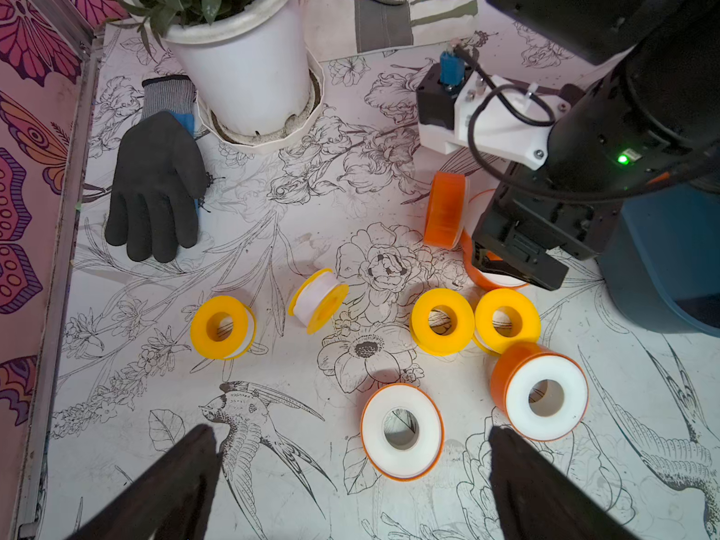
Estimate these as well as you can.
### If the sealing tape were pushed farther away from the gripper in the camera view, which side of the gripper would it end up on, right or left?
right

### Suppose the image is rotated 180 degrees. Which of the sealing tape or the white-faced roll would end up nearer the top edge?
the white-faced roll

